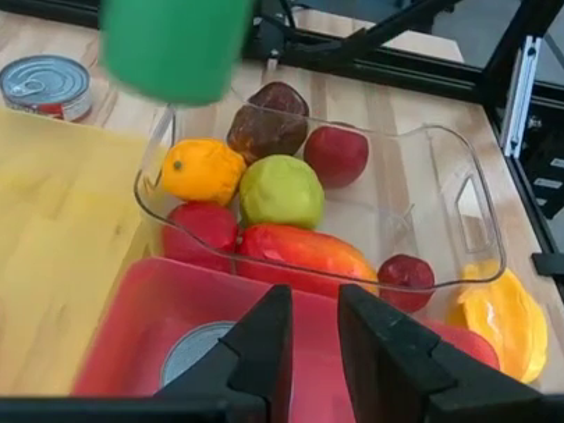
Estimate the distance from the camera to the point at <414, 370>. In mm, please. ~64mm
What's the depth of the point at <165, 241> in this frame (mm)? ~315mm
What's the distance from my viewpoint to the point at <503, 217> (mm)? ~497mm
